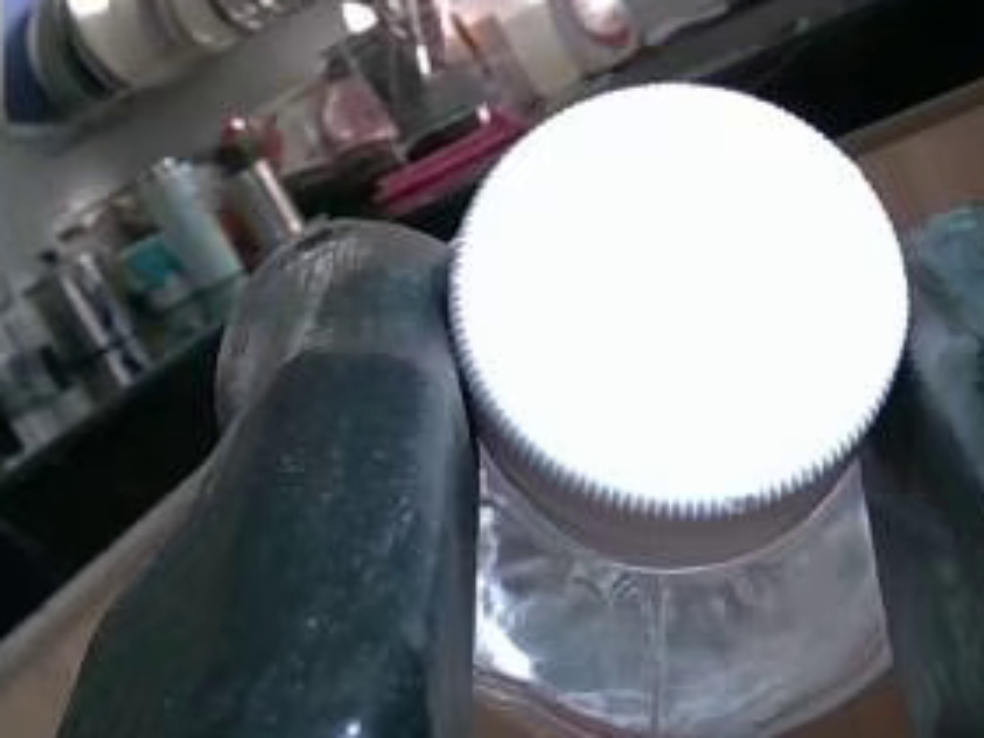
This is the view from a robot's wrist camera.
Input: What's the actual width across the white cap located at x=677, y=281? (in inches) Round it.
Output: roughly 1 in
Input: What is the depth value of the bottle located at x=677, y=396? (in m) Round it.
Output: roughly 0.08 m
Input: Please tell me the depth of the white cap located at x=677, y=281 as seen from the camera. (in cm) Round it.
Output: roughly 9 cm
